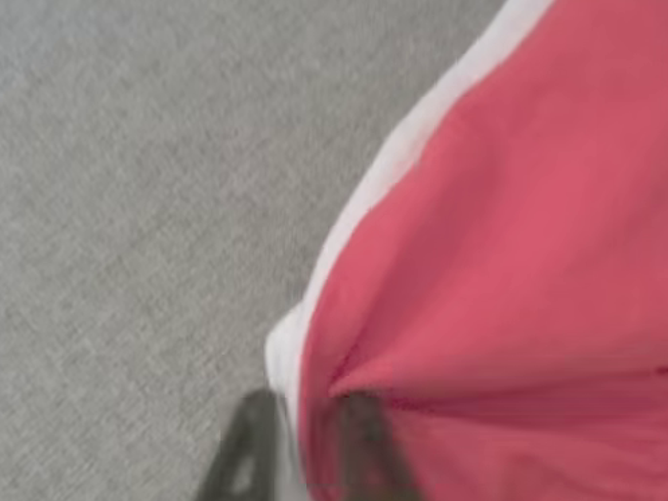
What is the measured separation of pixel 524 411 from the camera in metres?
0.108

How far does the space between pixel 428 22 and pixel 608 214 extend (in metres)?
0.097

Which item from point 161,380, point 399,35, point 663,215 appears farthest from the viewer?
point 399,35

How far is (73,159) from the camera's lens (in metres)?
0.186

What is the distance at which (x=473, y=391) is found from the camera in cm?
10.2

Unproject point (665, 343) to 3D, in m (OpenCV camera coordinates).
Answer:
(0.050, 0.014, 0.099)

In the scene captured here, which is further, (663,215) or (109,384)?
(109,384)

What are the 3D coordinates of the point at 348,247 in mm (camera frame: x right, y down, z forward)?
(2, 0, 100)

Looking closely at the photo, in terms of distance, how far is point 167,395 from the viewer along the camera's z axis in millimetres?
158

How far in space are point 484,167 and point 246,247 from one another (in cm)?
7.8

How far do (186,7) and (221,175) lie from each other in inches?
2.17

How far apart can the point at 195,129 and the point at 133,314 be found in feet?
0.173

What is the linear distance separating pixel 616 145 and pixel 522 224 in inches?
0.73

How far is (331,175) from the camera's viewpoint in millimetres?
170

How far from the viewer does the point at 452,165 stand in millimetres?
103

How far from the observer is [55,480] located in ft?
0.510

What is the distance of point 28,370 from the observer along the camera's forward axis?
167 millimetres

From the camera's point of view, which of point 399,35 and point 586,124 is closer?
point 586,124

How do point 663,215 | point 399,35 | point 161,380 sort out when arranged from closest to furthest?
1. point 663,215
2. point 161,380
3. point 399,35

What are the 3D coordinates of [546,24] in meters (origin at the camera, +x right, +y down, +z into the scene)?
(0.034, -0.036, 0.113)

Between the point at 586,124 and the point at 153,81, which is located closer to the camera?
the point at 586,124

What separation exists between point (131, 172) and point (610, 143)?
124 mm

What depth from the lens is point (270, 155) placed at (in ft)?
0.574
